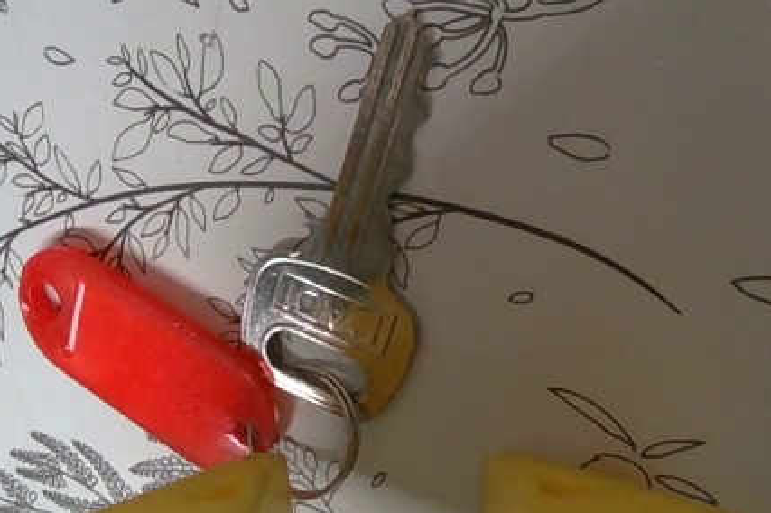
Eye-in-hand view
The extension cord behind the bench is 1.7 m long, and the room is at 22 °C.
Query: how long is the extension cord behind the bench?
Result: The extension cord is 1.7 m long.
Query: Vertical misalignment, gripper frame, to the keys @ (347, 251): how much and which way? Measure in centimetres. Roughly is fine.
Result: 3 cm up.
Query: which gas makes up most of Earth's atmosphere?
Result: nitrogen
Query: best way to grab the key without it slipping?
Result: pinch the wide head across its edges
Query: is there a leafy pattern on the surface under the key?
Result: Yes, it has line-drawn branches and leaves.
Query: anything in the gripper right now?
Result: no, the jaws look open and empty
